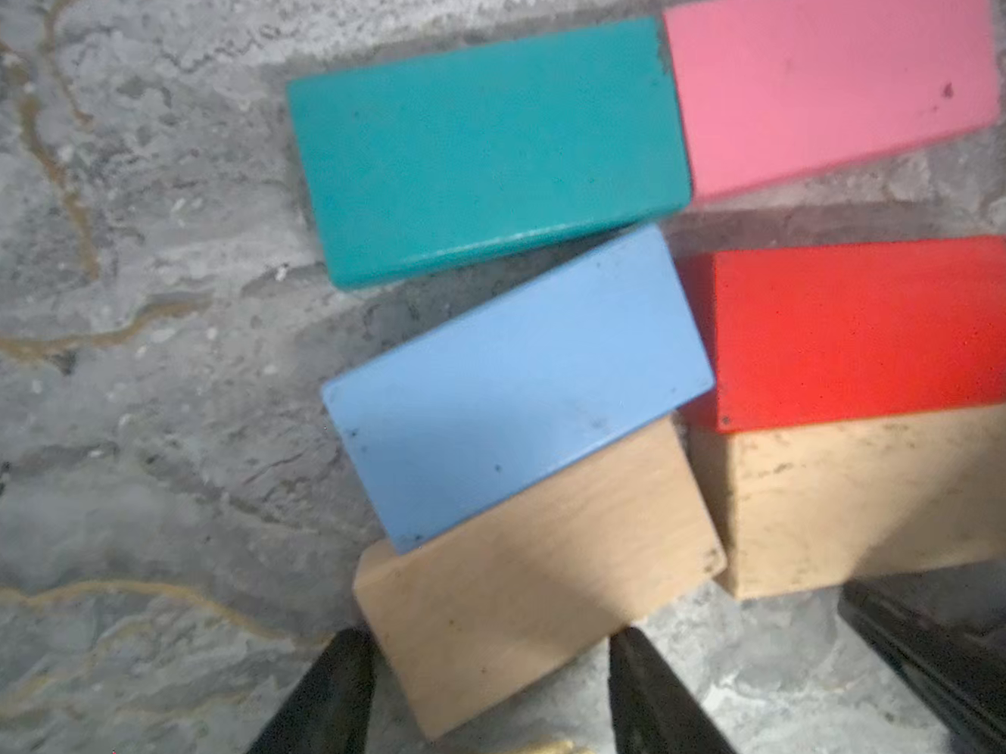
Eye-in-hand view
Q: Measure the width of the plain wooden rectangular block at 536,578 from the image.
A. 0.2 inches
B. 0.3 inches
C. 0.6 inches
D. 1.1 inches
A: D. 1.1 inches
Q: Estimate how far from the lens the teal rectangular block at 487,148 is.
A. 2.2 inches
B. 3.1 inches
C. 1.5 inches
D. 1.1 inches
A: B. 3.1 inches
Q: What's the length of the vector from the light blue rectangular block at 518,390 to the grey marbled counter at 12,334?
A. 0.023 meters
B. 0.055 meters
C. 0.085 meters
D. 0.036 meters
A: C. 0.085 meters
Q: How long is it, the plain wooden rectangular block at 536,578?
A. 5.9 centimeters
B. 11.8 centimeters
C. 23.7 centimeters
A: A. 5.9 centimeters
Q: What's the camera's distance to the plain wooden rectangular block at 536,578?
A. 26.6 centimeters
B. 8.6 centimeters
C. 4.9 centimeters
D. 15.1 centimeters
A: B. 8.6 centimeters
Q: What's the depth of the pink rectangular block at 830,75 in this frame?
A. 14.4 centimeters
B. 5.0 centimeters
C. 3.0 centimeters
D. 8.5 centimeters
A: D. 8.5 centimeters
